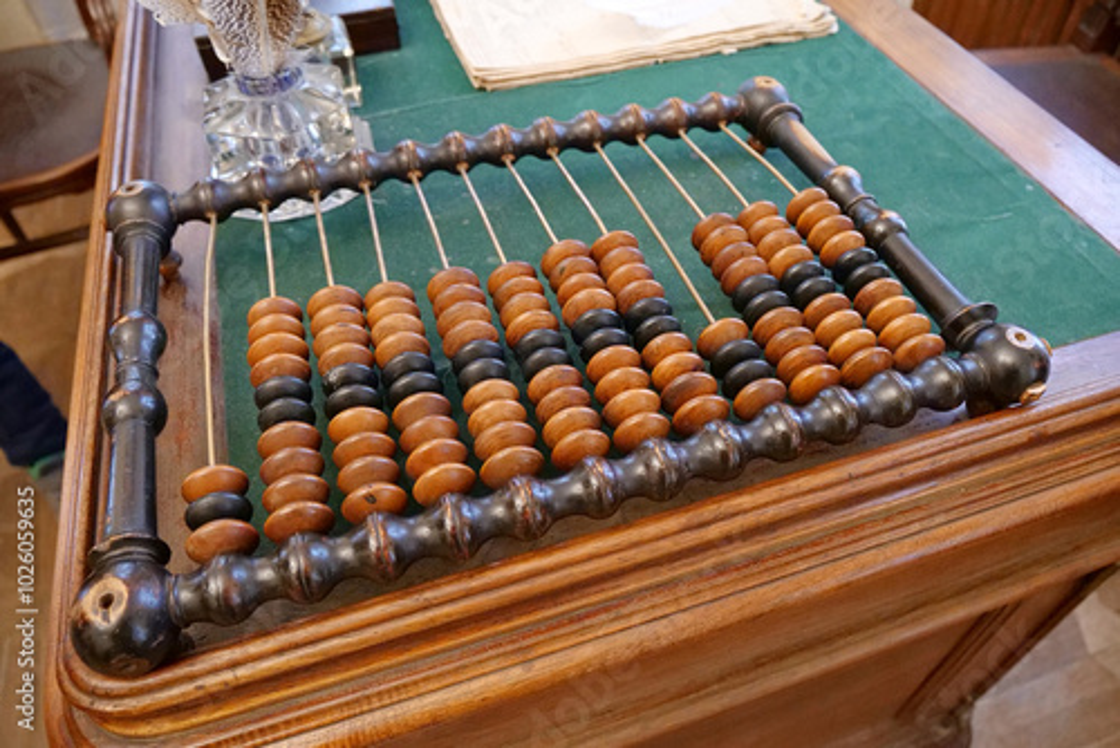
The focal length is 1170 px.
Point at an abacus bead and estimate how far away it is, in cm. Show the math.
Pixel: (220, 540)
Edges: (184, 547), (256, 531)
Span in pixels = √((256 - 184)² + (547 - 531)²) = 74 px
True span ≈ 2.9 cm
Distance from the camera = focal length · true span / span in pixels = 1170 · 2.9 / 74 = 45.9 cm
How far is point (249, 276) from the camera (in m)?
0.648
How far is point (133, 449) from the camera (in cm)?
47.8
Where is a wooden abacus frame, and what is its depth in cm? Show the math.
Pixel: (520, 509)
Edges: (110, 482), (991, 307)
Span in pixels = √((991 - 110)² + (482 - 307)²) = 898 px
True span ≈ 37.3 cm
Distance from the camera = focal length · true span / span in pixels = 1170 · 37.3 / 898 = 48.6 cm
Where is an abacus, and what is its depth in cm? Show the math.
Pixel: (621, 341)
Edges: (110, 475), (930, 267)
Span in pixels = √((930 - 110)² + (475 - 267)²) = 846 px
True span ≈ 37.8 cm
Distance from the camera = focal length · true span / span in pixels = 1170 · 37.8 / 846 = 52.3 cm
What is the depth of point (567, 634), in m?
0.454
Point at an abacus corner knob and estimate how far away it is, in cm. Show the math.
Pixel: (124, 614)
Edges: (117, 675), (133, 549)
Span in pixels = √((133 - 117)² + (675 - 549)²) = 127 px
True span ≈ 4.6 cm
Distance from the camera = focal length · true span / span in pixels = 1170 · 4.6 / 127 = 42.4 cm
